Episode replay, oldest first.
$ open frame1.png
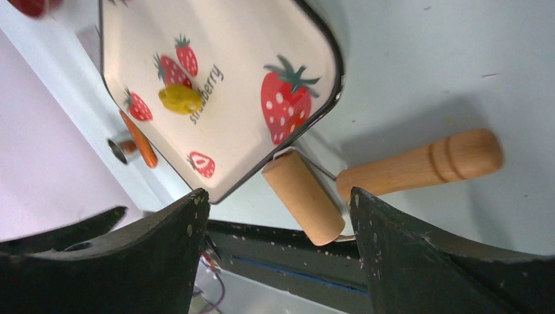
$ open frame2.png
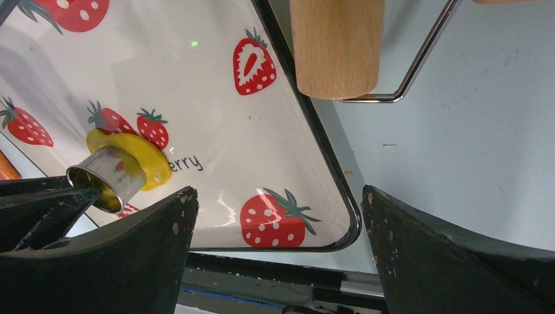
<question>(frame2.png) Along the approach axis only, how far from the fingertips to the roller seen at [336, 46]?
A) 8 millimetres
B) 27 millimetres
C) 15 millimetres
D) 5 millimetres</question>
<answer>B</answer>
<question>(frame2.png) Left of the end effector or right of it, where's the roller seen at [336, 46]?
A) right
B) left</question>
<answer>A</answer>
